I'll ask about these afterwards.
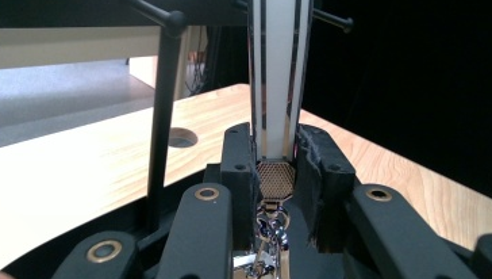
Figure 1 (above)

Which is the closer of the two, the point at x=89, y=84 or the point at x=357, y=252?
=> the point at x=357, y=252
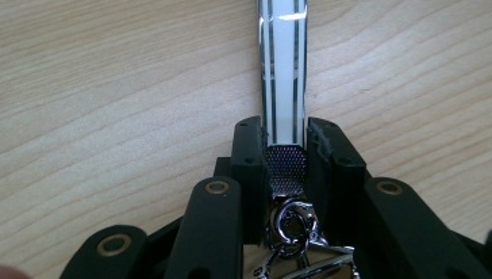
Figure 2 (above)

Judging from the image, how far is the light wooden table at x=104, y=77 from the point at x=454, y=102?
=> 13.9 centimetres
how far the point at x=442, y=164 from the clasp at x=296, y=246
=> 7.0 centimetres
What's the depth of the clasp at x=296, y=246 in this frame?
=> 9.0 centimetres
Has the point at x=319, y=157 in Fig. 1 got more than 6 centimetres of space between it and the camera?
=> yes
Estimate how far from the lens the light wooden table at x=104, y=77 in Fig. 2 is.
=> 11.3 centimetres
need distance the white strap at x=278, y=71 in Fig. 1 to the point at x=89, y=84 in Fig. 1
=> 216.3 centimetres
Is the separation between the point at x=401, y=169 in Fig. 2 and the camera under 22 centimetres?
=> yes
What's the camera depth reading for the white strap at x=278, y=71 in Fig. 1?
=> 8.8 centimetres
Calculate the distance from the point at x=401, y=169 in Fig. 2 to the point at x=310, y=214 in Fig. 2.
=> 4.7 centimetres
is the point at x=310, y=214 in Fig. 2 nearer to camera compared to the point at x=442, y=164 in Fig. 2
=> yes
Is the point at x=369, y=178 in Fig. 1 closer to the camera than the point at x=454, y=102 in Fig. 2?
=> no
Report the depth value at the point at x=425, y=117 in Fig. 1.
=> 103.5 centimetres
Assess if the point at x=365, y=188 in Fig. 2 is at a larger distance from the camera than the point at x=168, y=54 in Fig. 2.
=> no
